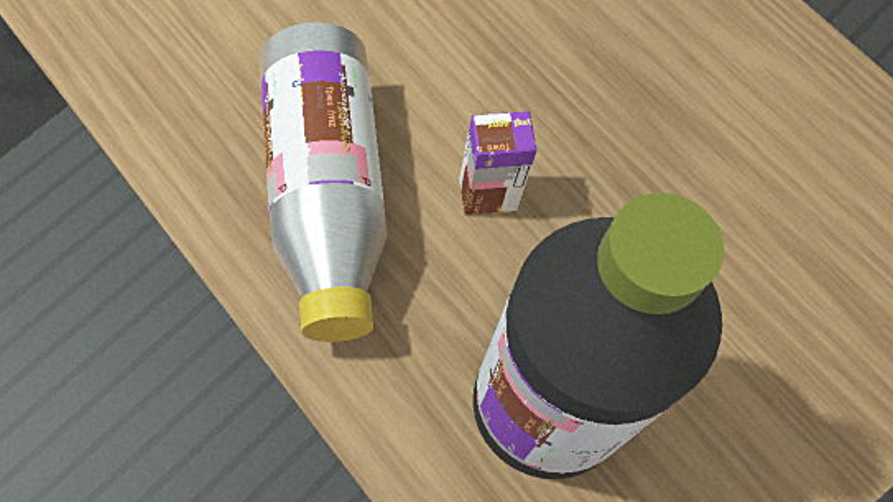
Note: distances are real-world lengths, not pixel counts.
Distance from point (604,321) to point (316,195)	6 inches
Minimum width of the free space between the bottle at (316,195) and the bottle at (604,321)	2 inches
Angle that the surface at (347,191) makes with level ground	22°
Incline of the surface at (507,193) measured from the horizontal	90°
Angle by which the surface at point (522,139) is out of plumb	90°
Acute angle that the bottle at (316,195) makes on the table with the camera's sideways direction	83°
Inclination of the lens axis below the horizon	64°
